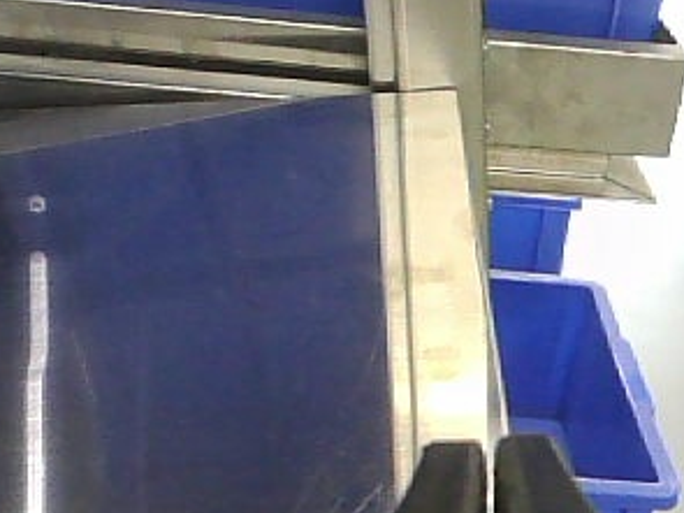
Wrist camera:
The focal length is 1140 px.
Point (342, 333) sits 43.6 centimetres from the camera.
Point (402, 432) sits 37.8 centimetres from the camera.
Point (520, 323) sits 128.4 centimetres from the camera.
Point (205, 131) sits 61.5 centimetres from the camera.
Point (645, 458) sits 103.2 centimetres from the camera.
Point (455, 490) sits 10.3 centimetres from the camera.
